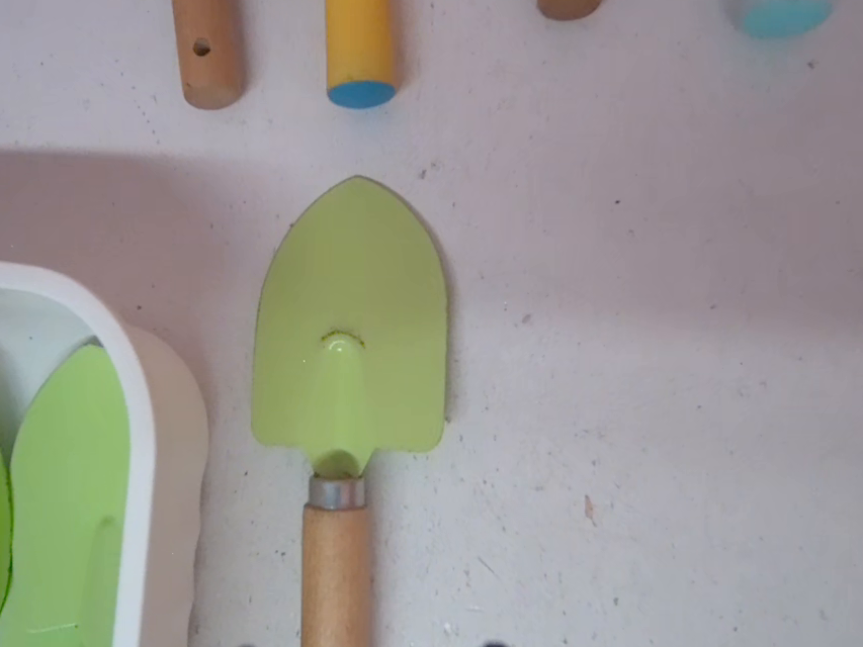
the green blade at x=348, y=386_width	0.07 m
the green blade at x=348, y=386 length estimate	0.10 m
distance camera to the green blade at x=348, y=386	0.24 m
